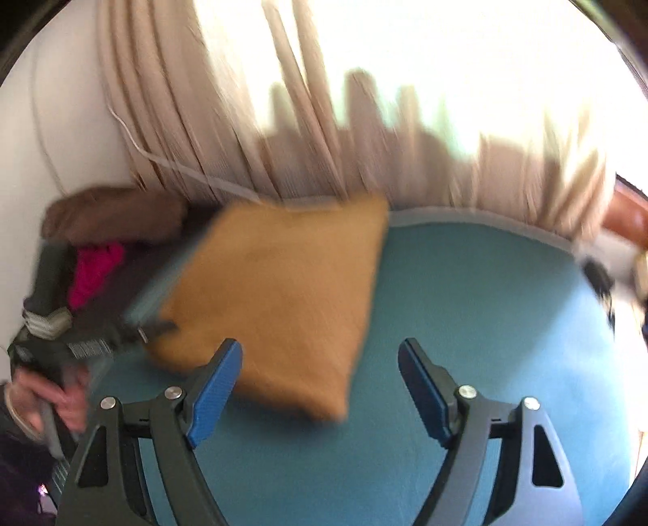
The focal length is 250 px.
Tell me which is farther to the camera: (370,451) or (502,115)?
(502,115)

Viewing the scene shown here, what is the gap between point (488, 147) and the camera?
0.29 meters

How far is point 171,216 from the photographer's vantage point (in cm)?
46.4

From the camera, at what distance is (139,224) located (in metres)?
0.41

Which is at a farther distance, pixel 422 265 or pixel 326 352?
pixel 422 265

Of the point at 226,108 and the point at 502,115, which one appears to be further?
the point at 226,108

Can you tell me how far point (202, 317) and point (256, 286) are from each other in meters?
0.06

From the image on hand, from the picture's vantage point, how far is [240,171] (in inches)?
17.95

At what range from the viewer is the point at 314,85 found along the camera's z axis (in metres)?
0.32

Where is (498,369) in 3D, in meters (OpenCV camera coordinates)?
(0.178, 0.096, 0.192)

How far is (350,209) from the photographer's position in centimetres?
33.7

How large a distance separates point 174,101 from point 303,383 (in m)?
0.57

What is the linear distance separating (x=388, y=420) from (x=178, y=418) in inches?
6.87

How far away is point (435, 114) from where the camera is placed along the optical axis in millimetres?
294

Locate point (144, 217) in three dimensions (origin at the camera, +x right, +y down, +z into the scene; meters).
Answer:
(-0.385, -0.122, 0.431)

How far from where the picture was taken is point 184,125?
1.324 ft

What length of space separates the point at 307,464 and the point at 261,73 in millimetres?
521

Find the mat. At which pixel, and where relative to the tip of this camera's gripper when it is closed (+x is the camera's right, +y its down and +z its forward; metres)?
(486, 324), offset (0.188, 0.021, 0.110)
